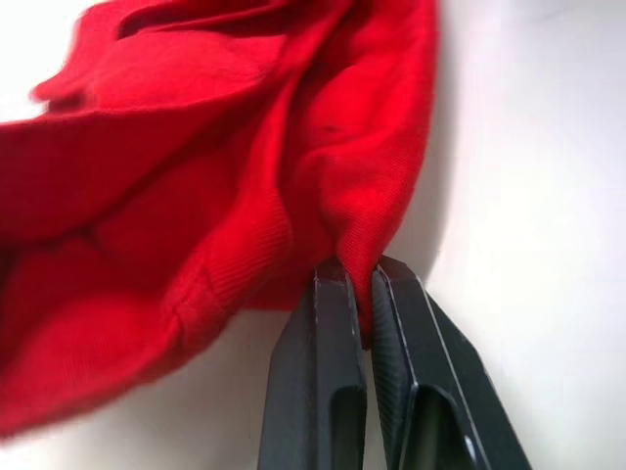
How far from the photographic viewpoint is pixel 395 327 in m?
0.067

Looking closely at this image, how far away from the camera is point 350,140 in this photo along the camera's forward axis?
105mm

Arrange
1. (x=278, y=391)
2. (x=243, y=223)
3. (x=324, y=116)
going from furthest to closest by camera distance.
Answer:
(x=324, y=116) > (x=243, y=223) > (x=278, y=391)

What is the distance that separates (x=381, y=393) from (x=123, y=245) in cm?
7.5

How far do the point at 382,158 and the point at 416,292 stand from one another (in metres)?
0.037

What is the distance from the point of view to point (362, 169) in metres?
0.093

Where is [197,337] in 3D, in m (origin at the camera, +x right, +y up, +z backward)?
(-0.022, -0.019, -0.071)

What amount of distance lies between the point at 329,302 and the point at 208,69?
0.266 ft

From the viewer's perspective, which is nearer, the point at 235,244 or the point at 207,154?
the point at 235,244

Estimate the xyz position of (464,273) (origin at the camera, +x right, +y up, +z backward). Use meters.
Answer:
(0.040, -0.011, -0.103)

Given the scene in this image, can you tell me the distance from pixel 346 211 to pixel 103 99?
0.228 ft

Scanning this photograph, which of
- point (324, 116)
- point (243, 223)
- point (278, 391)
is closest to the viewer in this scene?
point (278, 391)

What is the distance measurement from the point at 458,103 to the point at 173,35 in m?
0.098

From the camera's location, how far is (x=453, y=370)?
6.0 centimetres

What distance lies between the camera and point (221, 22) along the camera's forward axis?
0.143m

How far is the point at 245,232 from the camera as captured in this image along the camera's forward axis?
0.080 m

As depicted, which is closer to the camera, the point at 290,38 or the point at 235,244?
the point at 235,244

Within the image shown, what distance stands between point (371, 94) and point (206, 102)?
5.1 cm

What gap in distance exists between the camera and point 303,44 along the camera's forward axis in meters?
0.134

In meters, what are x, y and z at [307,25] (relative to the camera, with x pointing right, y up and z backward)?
(-0.002, 0.077, -0.141)

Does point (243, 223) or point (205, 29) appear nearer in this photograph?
point (243, 223)

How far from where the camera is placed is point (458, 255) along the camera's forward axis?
0.345 ft

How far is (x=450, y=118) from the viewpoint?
12.7 centimetres
